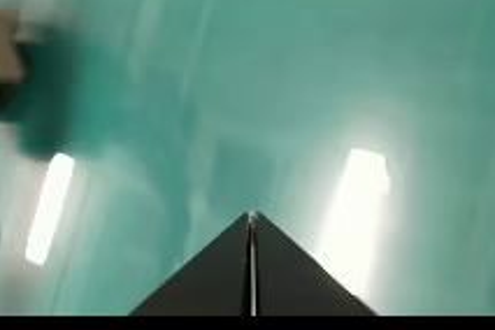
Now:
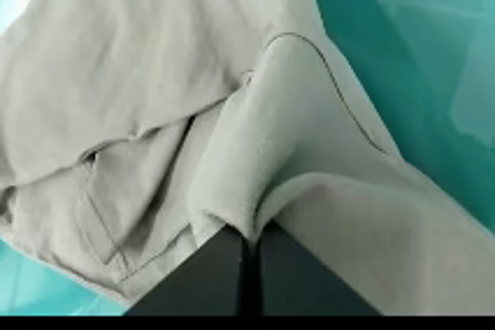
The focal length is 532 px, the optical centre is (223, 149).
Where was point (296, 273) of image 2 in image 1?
on the gripper
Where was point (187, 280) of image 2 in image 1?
on the gripper
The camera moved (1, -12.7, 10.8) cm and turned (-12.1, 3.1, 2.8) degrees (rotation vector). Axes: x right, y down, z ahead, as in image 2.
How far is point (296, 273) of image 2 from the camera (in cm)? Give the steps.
Match in image 1: it moves with the camera, so can't triangulate
Depth by eye ~ 12.3 cm
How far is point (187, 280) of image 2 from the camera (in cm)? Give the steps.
Match in image 1: it moves with the camera, so can't triangulate
Depth by eye ~ 11.9 cm
